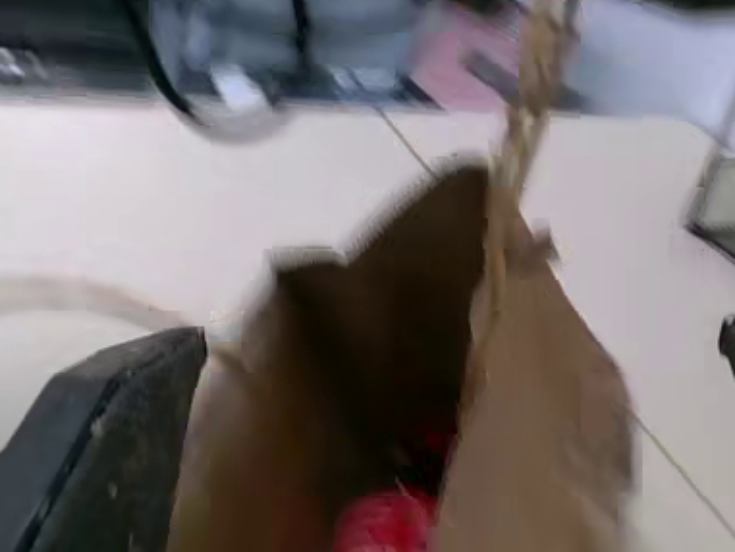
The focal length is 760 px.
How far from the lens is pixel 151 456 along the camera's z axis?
0.271 ft

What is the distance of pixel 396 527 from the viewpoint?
247 millimetres

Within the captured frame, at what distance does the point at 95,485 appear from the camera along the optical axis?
6.8 centimetres

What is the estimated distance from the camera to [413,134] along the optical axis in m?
0.66

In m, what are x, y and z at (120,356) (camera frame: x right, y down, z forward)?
(-0.027, 0.009, 0.085)

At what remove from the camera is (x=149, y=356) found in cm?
8.6

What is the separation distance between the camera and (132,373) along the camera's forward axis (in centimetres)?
8.0

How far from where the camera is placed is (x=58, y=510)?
63 mm

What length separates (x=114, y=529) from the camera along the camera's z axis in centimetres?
7.3

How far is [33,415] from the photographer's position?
0.07 metres
